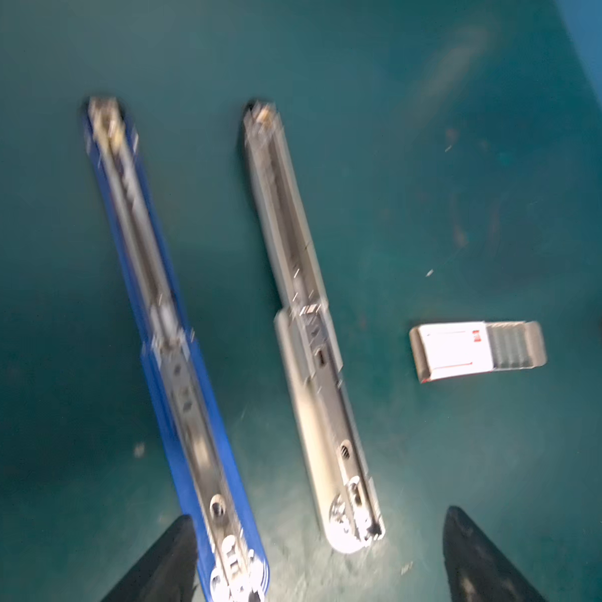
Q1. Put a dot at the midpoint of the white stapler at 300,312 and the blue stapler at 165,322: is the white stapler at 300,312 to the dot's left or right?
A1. Right.

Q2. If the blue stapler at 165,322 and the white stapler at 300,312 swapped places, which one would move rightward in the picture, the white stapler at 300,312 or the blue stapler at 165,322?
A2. The blue stapler.

